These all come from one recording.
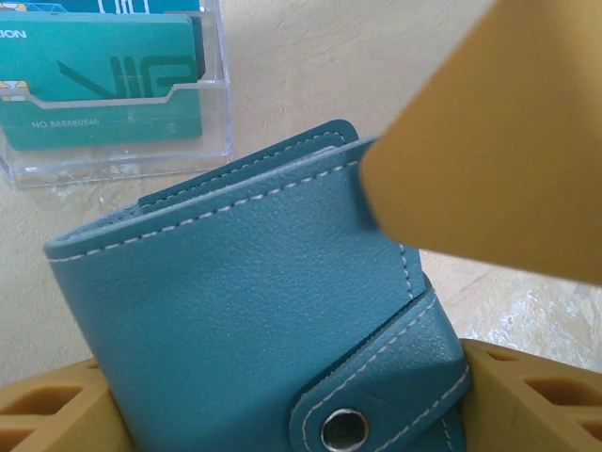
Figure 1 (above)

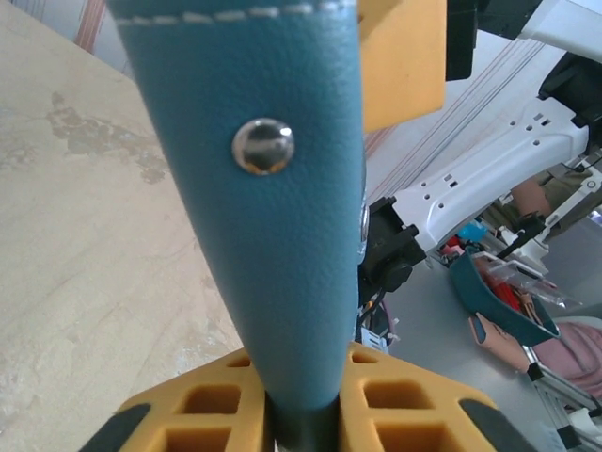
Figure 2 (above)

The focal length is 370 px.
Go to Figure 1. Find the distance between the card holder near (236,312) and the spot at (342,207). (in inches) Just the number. 1.0
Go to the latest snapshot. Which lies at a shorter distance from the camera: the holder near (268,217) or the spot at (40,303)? holder near (268,217)
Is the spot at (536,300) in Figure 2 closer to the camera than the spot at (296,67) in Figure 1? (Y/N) N.
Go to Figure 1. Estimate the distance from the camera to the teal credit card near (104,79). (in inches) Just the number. 6.3
